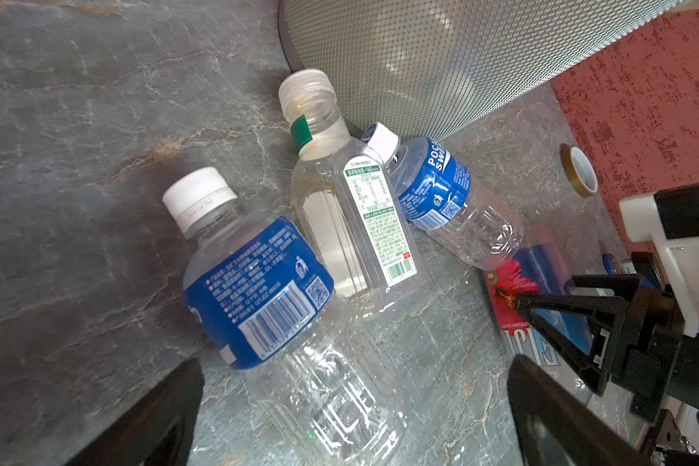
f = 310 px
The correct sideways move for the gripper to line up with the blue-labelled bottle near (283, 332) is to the left.
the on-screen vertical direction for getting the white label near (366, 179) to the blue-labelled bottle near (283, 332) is down
